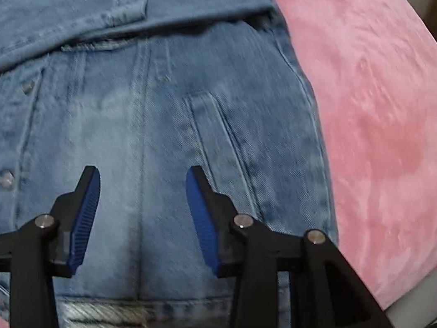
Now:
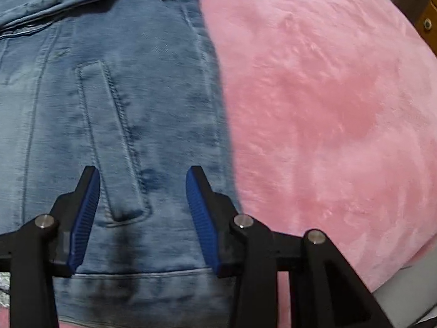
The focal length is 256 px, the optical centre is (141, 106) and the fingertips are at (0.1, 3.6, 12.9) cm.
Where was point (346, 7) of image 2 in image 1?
[404, 49]
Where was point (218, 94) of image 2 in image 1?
[321, 136]
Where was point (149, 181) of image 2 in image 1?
[267, 213]
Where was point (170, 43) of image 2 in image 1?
[281, 84]
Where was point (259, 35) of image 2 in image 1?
[341, 76]
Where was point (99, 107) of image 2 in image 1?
[215, 143]
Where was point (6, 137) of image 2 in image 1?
[108, 169]
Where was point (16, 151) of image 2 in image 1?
[124, 186]
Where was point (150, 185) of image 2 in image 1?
[268, 217]
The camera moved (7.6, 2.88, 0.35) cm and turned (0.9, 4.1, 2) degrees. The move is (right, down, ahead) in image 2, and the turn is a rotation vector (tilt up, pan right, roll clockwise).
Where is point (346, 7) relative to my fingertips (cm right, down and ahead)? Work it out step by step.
Same point in image 1: (404, 49)
Lens distortion: noticeable, but triangulation still works here
Without the rotation = (404, 49) rotated by (-0.9, -4.1, -2) degrees = (366, 49)
Parallax in y = 49 − 7 = 42 px
Pixels from centre = 49 − 106 = -57 px
Depth = (focal length × move down − pixels from centre × move ahead) ÷ parallax = (256 × 2.88 − (-57) × 0.35) ÷ 42 = (737.28 − (-19.95)) ÷ 42 = 757.23 ÷ 42 = 18.0 cm
Right of the camera ≈ 20.6 cm
Down from the camera ≈ -10.0 cm
From the fingertips = (right, down, depth) − fingertips = (20.6, -10.0, 18.0) − (0.1, 3.6, 12.9) = (20.5, -13.6, 5.1) cm
Between the fingers? no
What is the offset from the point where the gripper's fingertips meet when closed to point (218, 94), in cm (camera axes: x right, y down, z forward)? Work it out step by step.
Same point in image 1: (321, 136)
Lens distortion: too large to triangulate
Estimated depth ≈ 16.5 cm
Right of the camera ≈ 5.2 cm
Down from the camera ≈ -0.8 cm
From the fingertips = (right, down, depth) − fingertips = (5.2, -0.8, 16.5) − (0.1, 3.6, 12.9) = (5.1, -4.4, 3.6) cm
Between the fingers? no
